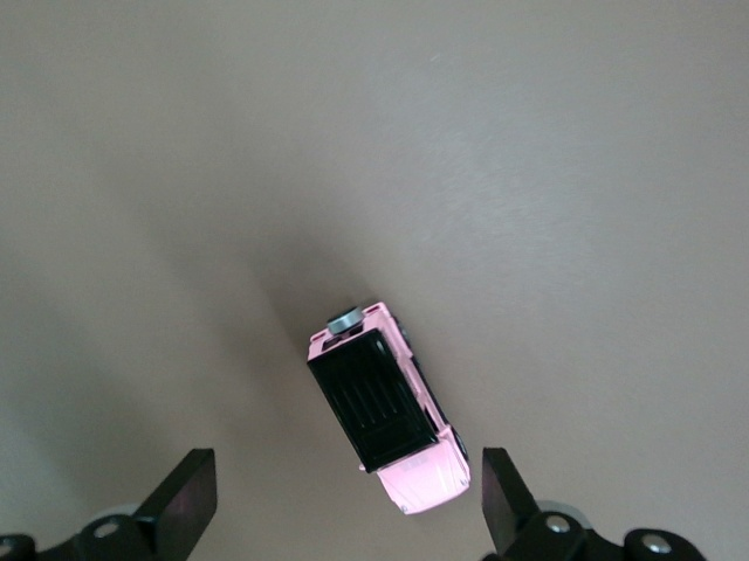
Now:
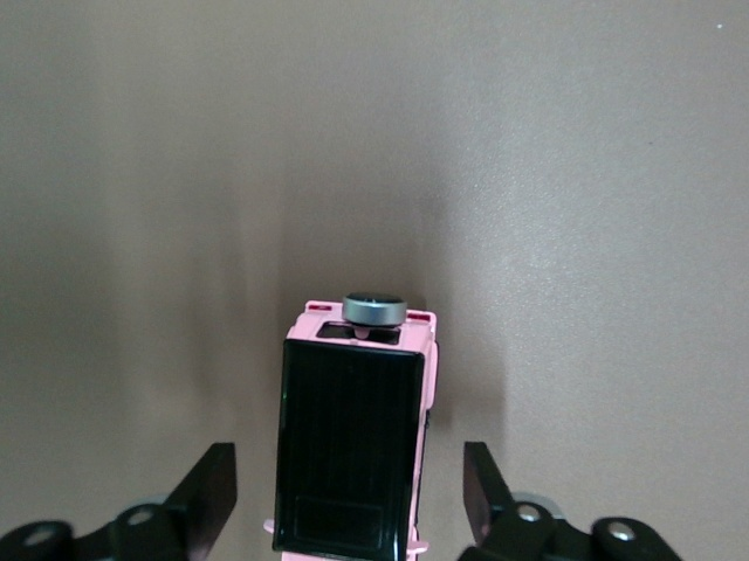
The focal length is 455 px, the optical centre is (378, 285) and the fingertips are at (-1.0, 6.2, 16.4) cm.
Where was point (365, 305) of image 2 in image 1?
[339, 320]
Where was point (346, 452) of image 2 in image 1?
[372, 399]
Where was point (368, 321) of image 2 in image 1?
[345, 328]
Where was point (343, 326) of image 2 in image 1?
[334, 338]
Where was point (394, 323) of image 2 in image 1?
[359, 320]
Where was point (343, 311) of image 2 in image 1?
[330, 331]
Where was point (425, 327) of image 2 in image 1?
[377, 313]
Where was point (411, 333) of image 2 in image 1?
[370, 320]
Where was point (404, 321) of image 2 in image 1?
[364, 317]
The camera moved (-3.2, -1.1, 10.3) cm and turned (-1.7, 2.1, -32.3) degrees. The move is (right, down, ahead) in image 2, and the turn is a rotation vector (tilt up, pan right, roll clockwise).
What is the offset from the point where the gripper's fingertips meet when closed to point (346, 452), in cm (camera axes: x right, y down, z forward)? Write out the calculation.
Match in image 1: (372, 399)
Lens distortion: small
With the camera's turn undone = (372, 399) rotated by (1.7, -2.1, 32.3) degrees = (300, 361)
Disparity in y = 361 - 452 = -91 px
Pixels from centre = 361 - 285 = 76 px
Depth = (focal length * move down - pixels from centre * move ahead) / disparity = (455 * (-1.1) - 76 * 10.3) / (-91) = (-500.5 - 782.8) / (-91) = -1283.3 / (-91) = 14.1 cm
Right of the camera = (x - centre x) * depth / focal length = (346 - 378) * 14.1 / 455 = -1.0 cm
Down from the camera = (y - centre y) * depth / focal length = (452 - 285) * 14.1 / 455 = 5.2 cm
From the fingertips = (right, down, depth) - fingertips = (-1.0, 5.2, 14.1) - (-1.0, 6.2, 16.4) = (0.0, -1.0, -2.3) cm
Is that point where the fingertips would close? maybe
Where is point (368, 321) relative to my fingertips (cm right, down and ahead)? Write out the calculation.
Match in image 1: (345, 328)
Lens distortion: small
With the camera's turn undone = (345, 328) rotated by (1.7, -2.1, 32.3) degrees = (315, 286)
Disparity in x = 315 - 368 = -53 px
Pixels from centre = 315 - 378 = -63 px
Depth = (focal length * move right - pixels from centre * move ahead) / disparity = (455 * (-3.2) - (-63) * 10.3) / (-53) = (-1456 - (-648.9)) / (-53) = -807.1 / (-53) = 15.2 cm
Right of the camera = (x - centre x) * depth / focal length = (368 - 378) * 15.2 / 455 = -0.3 cm
Down from the camera = (y - centre y) * depth / focal length = (321 - 285) * 15.2 / 455 = 1.2 cm
From the fingertips = (right, down, depth) - fingertips = (-0.3, 1.2, 15.2) - (-1.0, 6.2, 16.4) = (0.7, -5.0, -1.2) cm
Is that point where the fingertips would close? no
